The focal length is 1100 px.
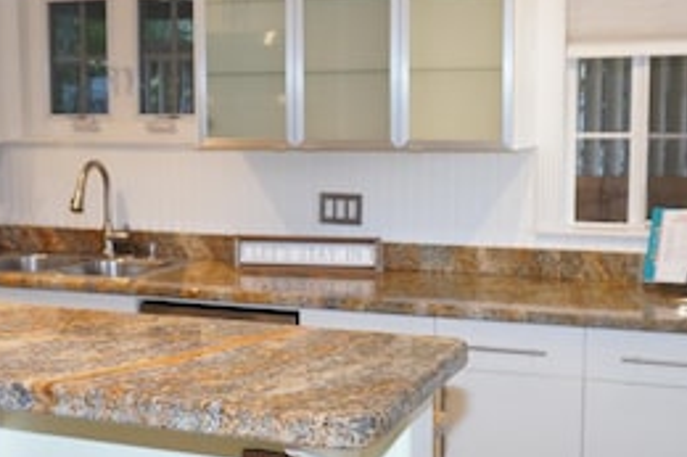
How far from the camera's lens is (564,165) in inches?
152

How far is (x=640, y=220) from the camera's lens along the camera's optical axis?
380 centimetres

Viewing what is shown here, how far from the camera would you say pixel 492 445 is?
3432 millimetres

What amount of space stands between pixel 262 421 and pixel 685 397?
2.19 meters

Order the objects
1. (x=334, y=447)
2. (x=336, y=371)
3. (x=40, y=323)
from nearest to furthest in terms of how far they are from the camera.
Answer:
(x=334, y=447), (x=336, y=371), (x=40, y=323)

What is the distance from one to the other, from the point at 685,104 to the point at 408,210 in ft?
3.29

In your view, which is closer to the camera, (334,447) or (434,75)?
(334,447)

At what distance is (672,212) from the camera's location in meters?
3.56

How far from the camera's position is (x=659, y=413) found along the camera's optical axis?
3.25m

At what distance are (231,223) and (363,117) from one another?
77cm

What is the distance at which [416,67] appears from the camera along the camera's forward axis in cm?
373

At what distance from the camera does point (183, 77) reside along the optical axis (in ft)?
14.0

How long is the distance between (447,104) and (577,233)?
0.64 metres

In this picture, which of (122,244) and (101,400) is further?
(122,244)

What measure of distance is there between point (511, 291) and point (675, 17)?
1.04 metres

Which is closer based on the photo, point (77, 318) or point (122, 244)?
point (77, 318)

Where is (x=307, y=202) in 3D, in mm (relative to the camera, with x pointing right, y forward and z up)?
(-138, 4138, 100)

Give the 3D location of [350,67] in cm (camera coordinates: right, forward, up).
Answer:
(2, 379, 56)

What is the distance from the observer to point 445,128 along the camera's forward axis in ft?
12.2

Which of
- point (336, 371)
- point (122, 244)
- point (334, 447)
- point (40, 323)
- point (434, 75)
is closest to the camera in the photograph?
point (334, 447)

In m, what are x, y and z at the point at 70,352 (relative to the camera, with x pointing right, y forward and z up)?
(-0.42, 1.65, -0.19)

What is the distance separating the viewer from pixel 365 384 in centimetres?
146

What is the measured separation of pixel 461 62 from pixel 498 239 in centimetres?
65
